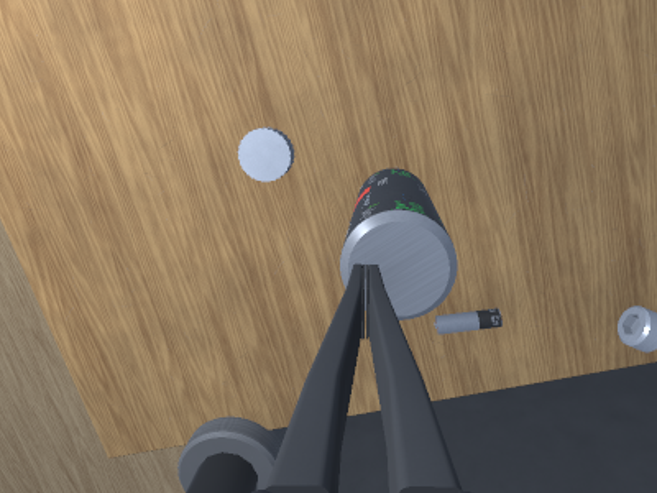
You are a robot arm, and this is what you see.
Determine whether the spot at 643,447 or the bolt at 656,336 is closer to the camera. the bolt at 656,336
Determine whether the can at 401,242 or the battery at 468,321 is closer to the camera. the can
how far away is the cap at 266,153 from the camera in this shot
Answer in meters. 0.295m
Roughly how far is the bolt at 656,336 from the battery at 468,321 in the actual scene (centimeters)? 13.1cm
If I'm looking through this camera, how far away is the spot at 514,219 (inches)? 11.8in
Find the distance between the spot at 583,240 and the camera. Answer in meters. 0.297m
